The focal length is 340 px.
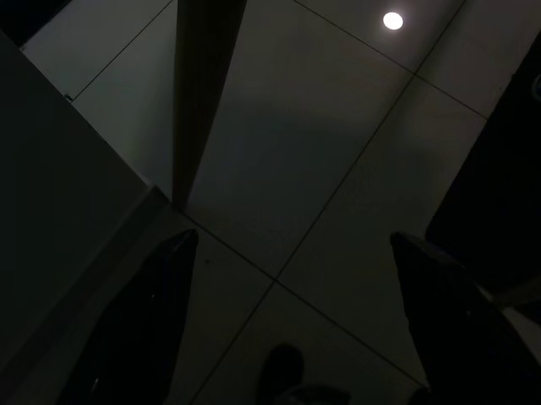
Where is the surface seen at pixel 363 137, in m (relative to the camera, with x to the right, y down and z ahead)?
(0.204, -0.144, 0.741)

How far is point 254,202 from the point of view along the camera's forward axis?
2.218ft

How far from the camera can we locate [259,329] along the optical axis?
624 mm

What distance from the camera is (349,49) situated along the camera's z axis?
798 mm

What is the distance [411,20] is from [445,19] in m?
0.086

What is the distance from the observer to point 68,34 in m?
0.791

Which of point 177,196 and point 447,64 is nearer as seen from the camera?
point 177,196

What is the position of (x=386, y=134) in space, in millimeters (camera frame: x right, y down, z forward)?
(258, -153, 750)

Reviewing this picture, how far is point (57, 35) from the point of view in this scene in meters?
0.790

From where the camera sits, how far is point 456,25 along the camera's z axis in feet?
2.709

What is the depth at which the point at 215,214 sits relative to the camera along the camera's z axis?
665 mm

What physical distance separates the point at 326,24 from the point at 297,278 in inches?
23.75

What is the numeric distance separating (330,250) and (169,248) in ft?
1.968

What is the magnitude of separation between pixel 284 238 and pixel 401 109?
16.08 inches

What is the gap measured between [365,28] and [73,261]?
31.58 inches

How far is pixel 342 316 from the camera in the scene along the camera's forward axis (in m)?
0.638

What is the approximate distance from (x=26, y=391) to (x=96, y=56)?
27.43 inches

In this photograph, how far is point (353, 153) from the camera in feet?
2.384

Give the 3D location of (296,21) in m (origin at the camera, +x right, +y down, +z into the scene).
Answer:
(0.061, -0.437, 0.806)
